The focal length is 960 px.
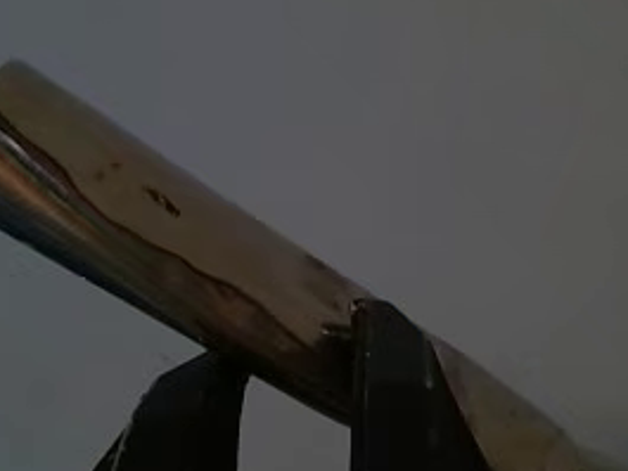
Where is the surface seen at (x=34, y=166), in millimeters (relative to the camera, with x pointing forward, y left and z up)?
(101, 28, 7)

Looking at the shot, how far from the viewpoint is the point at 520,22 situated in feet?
0.98

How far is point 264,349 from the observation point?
0.341 ft

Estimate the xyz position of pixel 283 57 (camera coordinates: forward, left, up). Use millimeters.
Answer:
(345, 10, 64)

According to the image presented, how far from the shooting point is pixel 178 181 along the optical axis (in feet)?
0.34

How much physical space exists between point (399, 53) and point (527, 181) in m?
0.07

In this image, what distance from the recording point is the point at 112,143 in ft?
0.34

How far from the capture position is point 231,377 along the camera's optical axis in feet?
0.34

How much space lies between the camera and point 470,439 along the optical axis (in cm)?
8.7

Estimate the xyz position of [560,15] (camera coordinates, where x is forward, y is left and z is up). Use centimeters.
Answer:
(29.1, -7.7, 6.8)

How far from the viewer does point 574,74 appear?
0.31 meters

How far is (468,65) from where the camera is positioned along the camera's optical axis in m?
0.32

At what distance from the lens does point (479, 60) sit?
0.32m

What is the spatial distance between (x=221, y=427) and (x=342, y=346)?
0.02 meters
